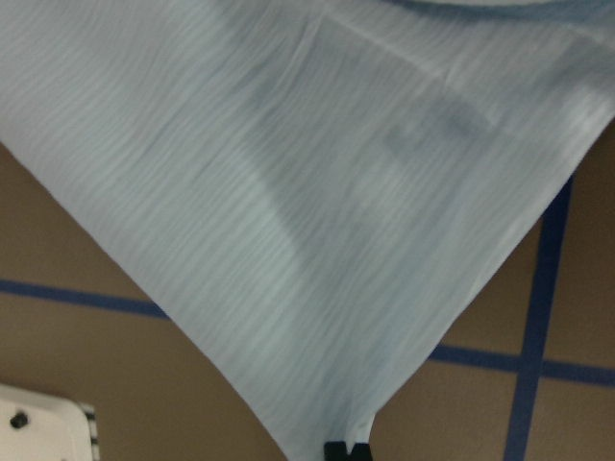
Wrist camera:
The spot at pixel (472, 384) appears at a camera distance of 225 mm.
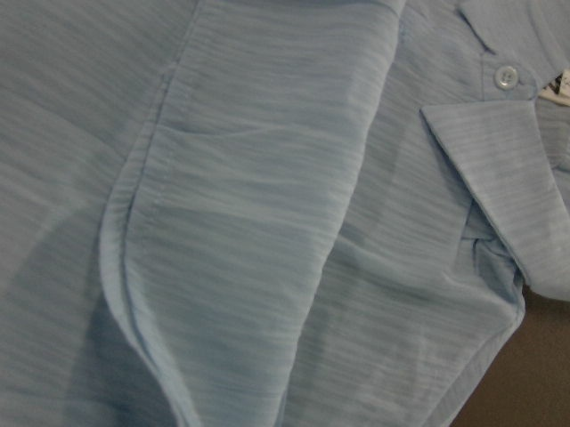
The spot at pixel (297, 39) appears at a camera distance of 185 mm.
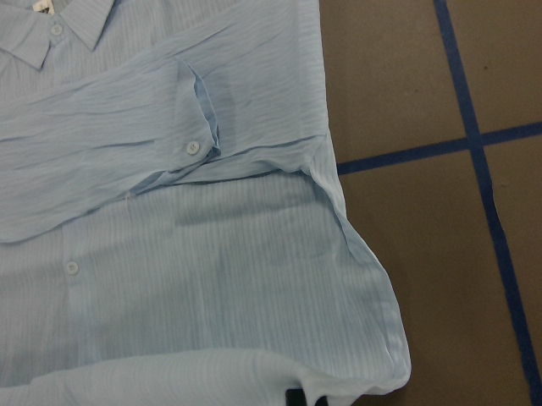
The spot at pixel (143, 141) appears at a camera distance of 377 mm.
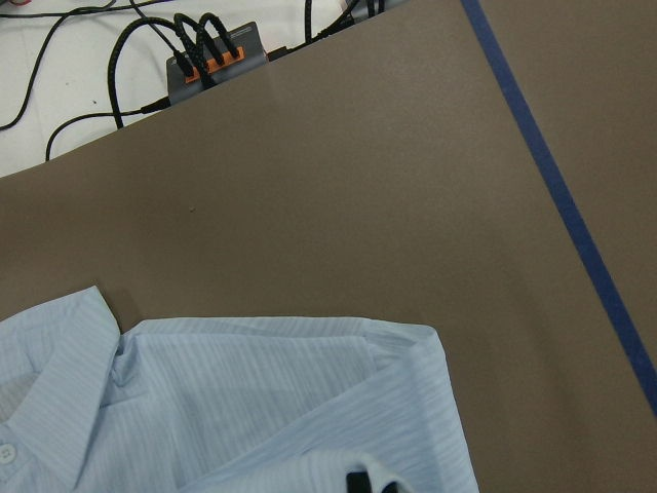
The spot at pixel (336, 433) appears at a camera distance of 266 mm.
